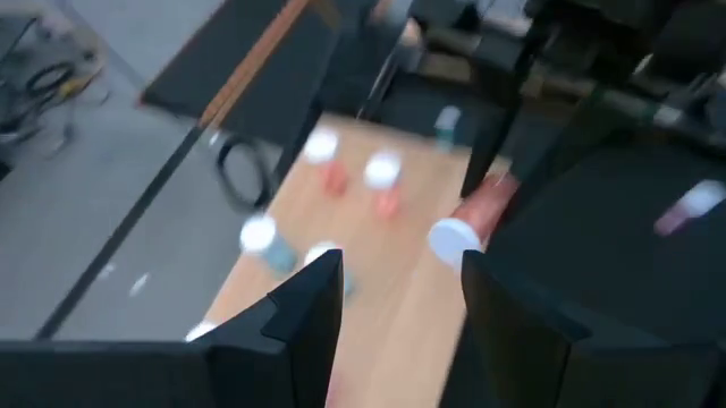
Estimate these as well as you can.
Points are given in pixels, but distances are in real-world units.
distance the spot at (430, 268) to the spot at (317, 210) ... 0.12 m
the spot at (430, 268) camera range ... 0.31 m
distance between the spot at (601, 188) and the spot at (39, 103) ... 2.59 m
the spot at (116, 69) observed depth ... 2.08 m
